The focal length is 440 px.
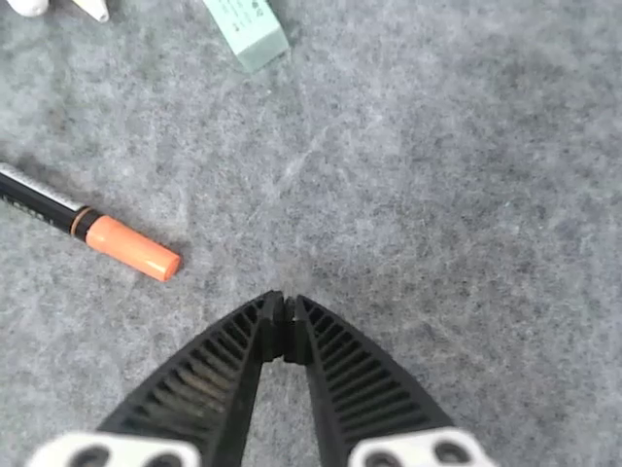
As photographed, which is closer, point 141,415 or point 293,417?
point 141,415

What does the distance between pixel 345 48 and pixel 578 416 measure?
0.448 ft

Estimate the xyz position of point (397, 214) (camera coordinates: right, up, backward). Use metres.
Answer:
(0.025, 0.006, -0.140)

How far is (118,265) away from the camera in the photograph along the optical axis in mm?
137

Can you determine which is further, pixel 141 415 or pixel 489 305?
pixel 489 305

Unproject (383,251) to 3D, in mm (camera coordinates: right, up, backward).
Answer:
(20, -5, -138)

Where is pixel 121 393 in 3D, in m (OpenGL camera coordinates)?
(-0.059, -0.048, -0.132)

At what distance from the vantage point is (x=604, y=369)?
0.134 m

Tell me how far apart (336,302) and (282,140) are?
0.055 m

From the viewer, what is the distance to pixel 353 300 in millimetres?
136

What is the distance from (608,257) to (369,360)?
0.299ft

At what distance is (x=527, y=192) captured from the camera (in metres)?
0.141

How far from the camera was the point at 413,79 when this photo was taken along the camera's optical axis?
5.71 inches

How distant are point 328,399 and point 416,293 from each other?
0.057 meters

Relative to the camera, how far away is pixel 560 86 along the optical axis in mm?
145

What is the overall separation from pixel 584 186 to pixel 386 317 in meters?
0.077

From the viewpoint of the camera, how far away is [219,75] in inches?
5.70

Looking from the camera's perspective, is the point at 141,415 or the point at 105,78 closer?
the point at 141,415

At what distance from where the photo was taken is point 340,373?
0.100 m

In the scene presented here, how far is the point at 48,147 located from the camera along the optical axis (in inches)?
5.56

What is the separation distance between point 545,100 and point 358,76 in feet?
0.203
